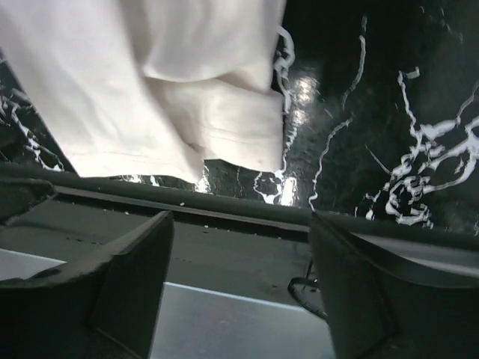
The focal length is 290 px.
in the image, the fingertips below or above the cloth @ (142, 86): Below.
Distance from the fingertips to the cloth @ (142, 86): 8.9 cm.
